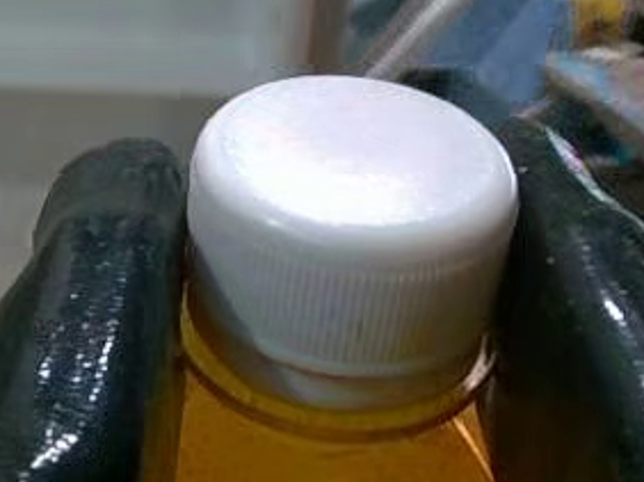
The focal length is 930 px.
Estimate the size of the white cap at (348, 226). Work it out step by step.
True size ≈ 3.1 cm
Edge pixels: (322, 408), (369, 80)
Apparent size = sqrt((369 - 322)^2 + (408 - 80)^2) = 331 px
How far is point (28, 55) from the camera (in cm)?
60.9
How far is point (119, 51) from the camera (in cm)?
62.5
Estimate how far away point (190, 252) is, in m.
0.075
